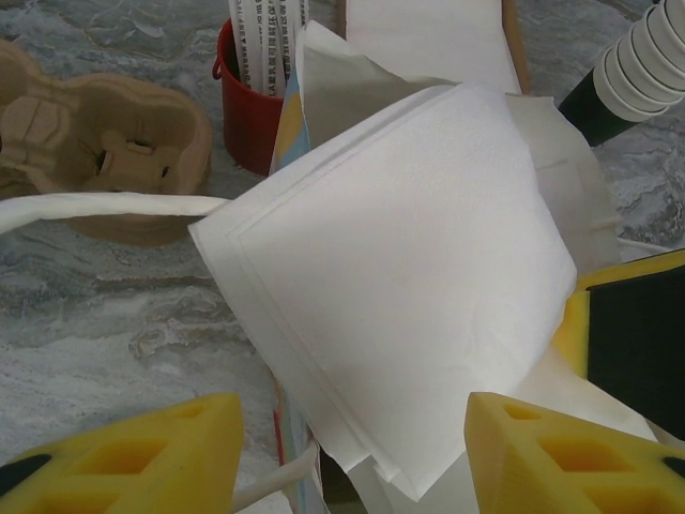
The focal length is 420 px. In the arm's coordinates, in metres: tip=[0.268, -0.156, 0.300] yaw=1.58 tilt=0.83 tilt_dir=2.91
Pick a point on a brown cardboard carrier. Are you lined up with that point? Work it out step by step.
Brown cardboard carrier: at (110, 133)
Spot straight below the gripper: (265, 414)
Error right in the image ≈ -0.138 m
Error up in the image ≈ 0.201 m
Image right, in the arm's axes = (cos(yaw), sin(yaw)) = (cos(1.58), sin(1.58)) = (-0.009, 1.000)
Image up, in the arm's axes = (-sin(yaw), cos(yaw)) = (-1.000, -0.009)
Move = error right · image right + error up · image up = -0.138 · (-0.009, 1.000) + 0.201 · (-1.000, -0.009) = (-0.200, -0.140) m
New position = tip + move = (0.268, -0.156) + (-0.200, -0.140) = (0.068, -0.296) m
Length of the move = √((-0.200)² + (-0.140)²) = 0.244 m
Lined up (within 0.02 m)? 0.244 ≥ 0.02, so no
